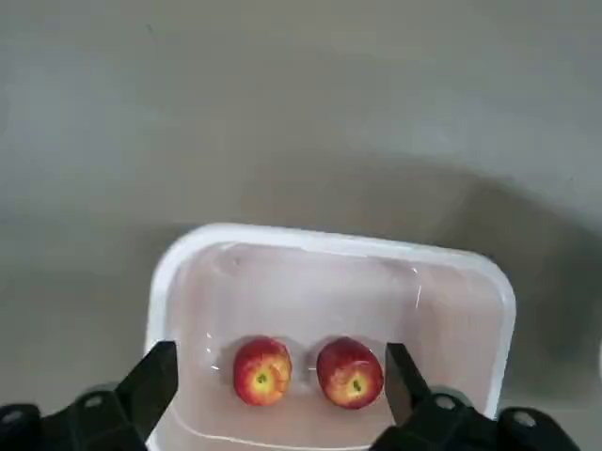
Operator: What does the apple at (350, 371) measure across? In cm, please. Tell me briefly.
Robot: 7.0 centimeters
